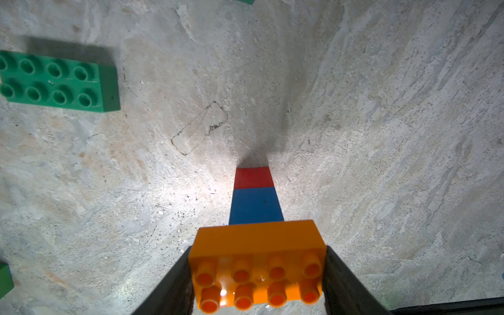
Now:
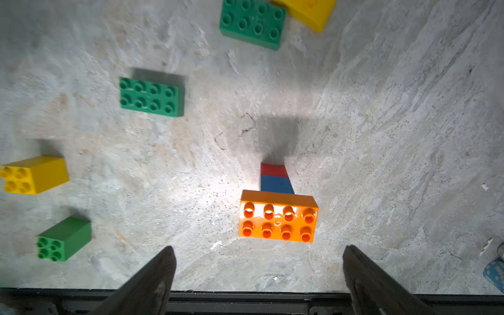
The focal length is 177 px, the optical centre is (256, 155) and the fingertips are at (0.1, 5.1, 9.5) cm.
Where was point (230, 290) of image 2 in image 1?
out of view
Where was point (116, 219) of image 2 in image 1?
[45, 258]
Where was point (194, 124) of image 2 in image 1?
[138, 121]
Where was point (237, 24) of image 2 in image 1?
out of view
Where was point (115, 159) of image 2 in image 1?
[25, 179]
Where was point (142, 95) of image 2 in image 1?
[40, 79]
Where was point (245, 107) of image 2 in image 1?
[211, 93]
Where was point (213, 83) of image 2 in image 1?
[160, 58]
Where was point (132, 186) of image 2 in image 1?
[60, 213]
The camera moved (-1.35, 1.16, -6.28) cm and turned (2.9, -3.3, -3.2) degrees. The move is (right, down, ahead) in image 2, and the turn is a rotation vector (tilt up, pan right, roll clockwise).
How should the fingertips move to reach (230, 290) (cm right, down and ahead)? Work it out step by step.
In image 1: out of view, so can't triangulate
Depth ≈ 28.8 cm
Right of the camera ≈ -4.2 cm
Down from the camera ≈ 20.4 cm
Offset = (right, down, depth) − fingertips = (-4.2, 20.4, 28.8) − (0.1, 5.1, 9.5) = (-4.3, 15.3, 19.3) cm
Would the fingertips close on that exact spot? no
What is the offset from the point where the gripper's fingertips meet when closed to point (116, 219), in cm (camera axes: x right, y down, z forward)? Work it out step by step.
In image 1: (45, 258)
Lens distortion: small
Without the rotation = (45, 258) rotated by (-2.9, 3.3, 3.2) degrees = (57, 252)
Shift in x = 57 − 116 = -59 px
Pixels from centre = 57 − 256 = -199 px
Depth = (focal length × move right − pixels from centre × move ahead) / shift = (177 × (-1.35) − (-199) × (-6.28)) / (-59) = (-238.95 − 1249.72) / (-59) = -1488.67 / (-59) = 25.2 cm
Right of the camera ≈ -19.9 cm
Down from the camera ≈ 8.6 cm
Offset = (right, down, depth) − fingertips = (-19.9, 8.6, 25.2) − (0.1, 5.1, 9.5) = (-20.0, 3.5, 15.7) cm
Would the fingertips close on that exact spot? no
